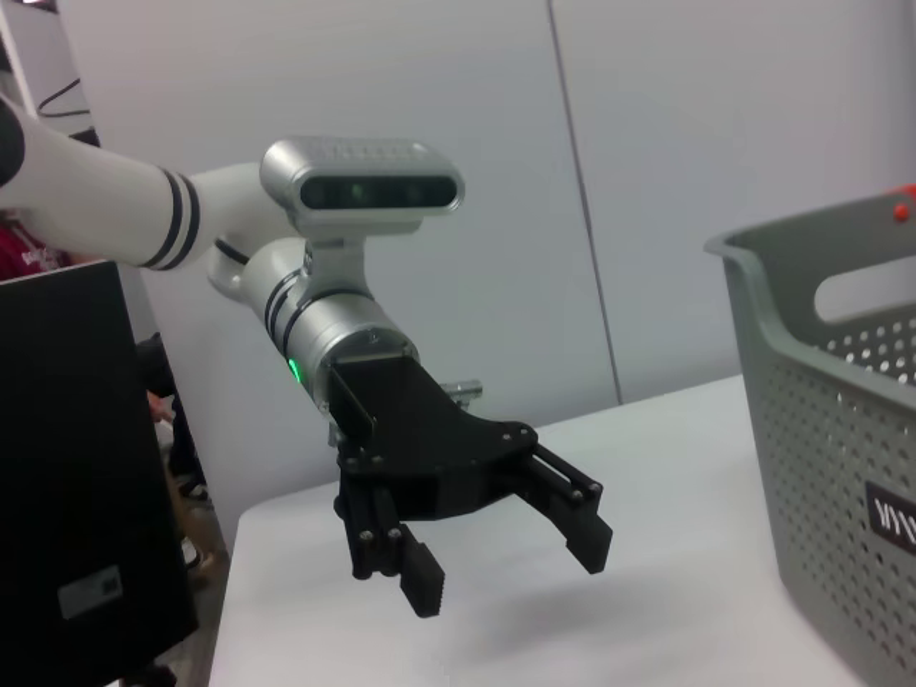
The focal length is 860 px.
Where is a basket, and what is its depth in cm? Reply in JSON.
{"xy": [832, 394], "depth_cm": 34.2}
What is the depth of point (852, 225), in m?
0.468
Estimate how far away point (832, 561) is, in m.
0.387
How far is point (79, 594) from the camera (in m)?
0.697
